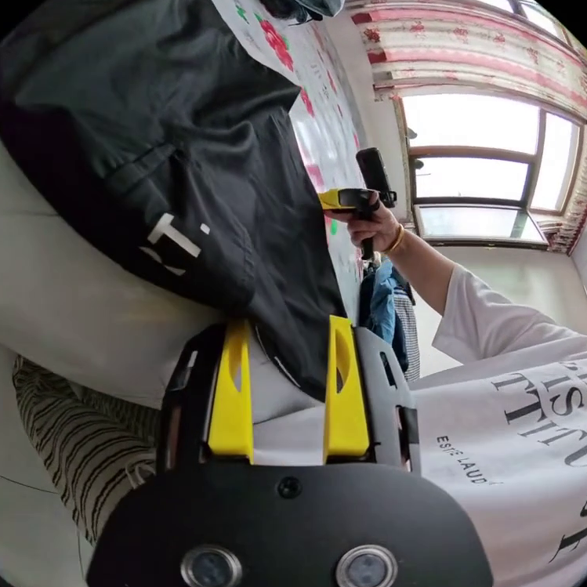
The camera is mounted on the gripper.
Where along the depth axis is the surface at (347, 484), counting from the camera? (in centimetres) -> 4.1 centimetres.
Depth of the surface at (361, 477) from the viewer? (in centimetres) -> 4.3 centimetres.
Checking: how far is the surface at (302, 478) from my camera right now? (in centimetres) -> 4.3 centimetres.
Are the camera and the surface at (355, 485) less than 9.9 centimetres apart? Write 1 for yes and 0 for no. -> 1
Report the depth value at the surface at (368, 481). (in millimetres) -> 42 millimetres.
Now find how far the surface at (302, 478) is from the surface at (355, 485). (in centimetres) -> 1.4 centimetres.
